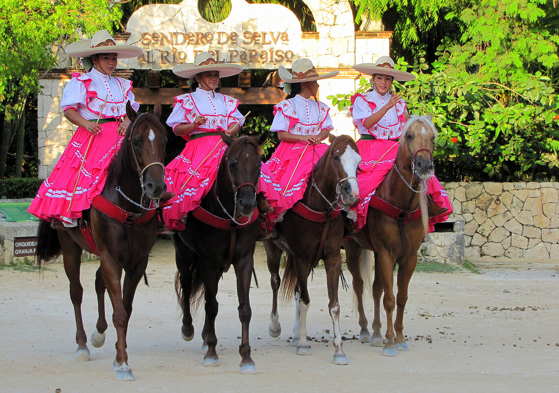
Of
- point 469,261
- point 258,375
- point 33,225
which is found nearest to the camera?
point 258,375

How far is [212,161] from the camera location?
12.1m

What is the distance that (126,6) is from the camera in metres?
32.1

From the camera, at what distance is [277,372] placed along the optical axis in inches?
424

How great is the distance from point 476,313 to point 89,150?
6587mm

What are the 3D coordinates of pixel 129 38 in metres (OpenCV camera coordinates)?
(-2.91, -3.09, 24.91)

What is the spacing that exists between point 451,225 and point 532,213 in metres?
2.20

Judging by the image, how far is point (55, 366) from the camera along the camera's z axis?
429 inches

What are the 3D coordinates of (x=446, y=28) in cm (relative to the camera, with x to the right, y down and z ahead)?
(408, -412, 3133)

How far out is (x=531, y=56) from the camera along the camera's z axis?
2608cm

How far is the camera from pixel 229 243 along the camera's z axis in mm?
11508

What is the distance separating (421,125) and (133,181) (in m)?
3.10

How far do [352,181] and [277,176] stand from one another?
2.29m

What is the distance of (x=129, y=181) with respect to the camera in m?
10.6

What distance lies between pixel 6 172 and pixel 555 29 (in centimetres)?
1715

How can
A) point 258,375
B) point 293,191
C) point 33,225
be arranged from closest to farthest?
1. point 258,375
2. point 293,191
3. point 33,225

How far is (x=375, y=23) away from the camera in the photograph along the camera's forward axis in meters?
26.2

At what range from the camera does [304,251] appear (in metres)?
12.5

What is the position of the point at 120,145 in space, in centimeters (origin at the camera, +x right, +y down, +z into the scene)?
(-142, -45, 1141)

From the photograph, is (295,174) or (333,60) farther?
(333,60)

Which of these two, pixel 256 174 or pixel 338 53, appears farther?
pixel 338 53

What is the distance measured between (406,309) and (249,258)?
5.76 meters
